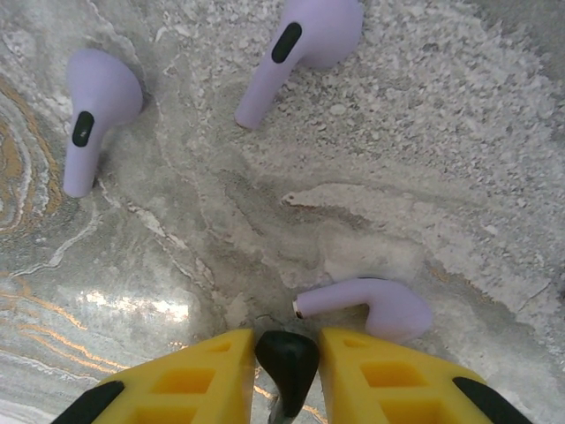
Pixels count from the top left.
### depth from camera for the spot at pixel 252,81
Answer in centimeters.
7.1 cm.

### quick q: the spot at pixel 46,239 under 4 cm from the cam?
No.

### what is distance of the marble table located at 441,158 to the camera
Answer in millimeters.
81 mm.

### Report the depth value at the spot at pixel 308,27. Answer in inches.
2.5 in.

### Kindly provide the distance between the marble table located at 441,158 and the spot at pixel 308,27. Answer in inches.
1.7 in.

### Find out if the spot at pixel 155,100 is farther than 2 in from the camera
Yes.

